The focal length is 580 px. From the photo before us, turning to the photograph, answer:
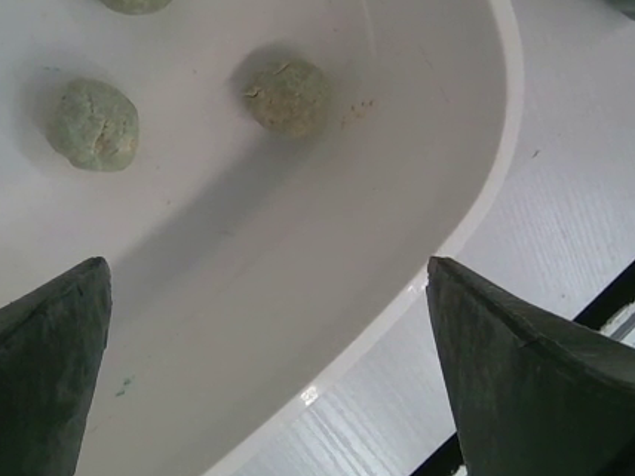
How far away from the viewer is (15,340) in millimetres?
93

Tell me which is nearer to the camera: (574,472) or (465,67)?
(574,472)

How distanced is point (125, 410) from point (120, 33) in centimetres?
13.7

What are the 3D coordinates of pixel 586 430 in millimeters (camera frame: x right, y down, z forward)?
(35, 25, 79)

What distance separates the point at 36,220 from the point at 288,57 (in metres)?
0.12

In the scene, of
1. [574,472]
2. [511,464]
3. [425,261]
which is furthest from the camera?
[425,261]

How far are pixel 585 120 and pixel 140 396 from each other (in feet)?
0.87

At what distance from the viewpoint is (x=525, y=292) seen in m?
0.34

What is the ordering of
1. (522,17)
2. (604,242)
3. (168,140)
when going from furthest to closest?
1. (604,242)
2. (522,17)
3. (168,140)

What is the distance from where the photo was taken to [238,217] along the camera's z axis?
0.24 m

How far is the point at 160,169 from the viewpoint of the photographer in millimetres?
221

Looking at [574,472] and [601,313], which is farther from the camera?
[601,313]

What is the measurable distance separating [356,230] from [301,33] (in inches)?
3.26

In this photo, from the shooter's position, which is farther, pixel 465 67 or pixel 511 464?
pixel 465 67

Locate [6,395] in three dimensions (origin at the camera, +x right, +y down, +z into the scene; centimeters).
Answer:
(-5.0, 2.5, 9.0)

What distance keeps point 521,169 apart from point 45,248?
0.23 metres

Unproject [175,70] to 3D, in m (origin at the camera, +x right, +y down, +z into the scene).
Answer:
(-0.054, -0.064, 0.212)

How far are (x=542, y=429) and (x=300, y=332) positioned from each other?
0.385 ft

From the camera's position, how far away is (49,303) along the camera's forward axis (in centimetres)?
10.8

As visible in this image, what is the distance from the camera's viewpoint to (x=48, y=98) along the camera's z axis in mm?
195

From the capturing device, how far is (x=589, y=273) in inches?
13.98

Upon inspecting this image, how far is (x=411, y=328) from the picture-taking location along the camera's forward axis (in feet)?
0.99

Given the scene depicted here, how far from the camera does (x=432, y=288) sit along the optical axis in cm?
14.9
